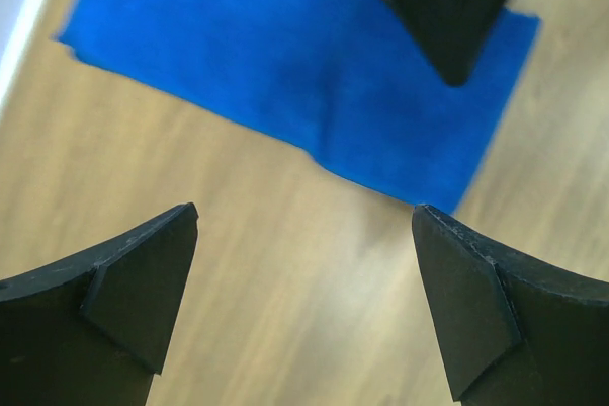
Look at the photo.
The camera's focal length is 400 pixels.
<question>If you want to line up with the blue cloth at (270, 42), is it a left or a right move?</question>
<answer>left</answer>
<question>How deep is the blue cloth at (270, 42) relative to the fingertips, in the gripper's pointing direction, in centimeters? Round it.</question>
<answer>23 centimeters</answer>
